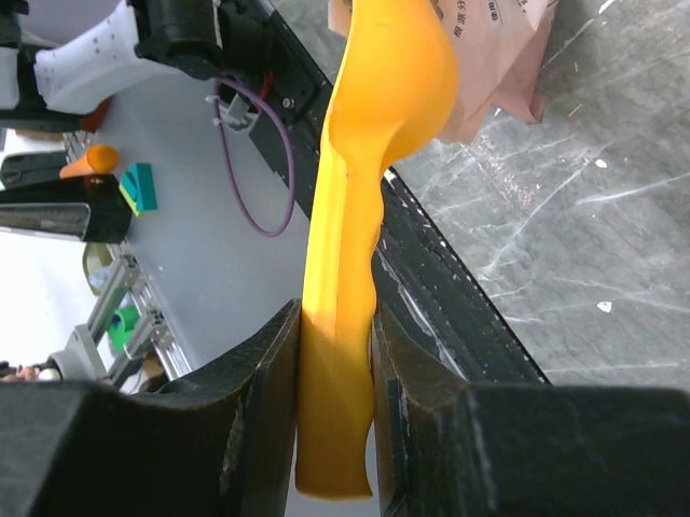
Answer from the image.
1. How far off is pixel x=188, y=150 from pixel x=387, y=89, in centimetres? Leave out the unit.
54.1
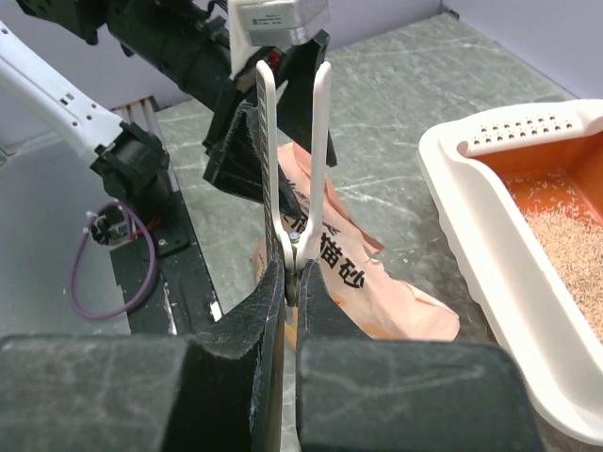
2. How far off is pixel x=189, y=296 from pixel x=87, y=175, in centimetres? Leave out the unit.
32.8
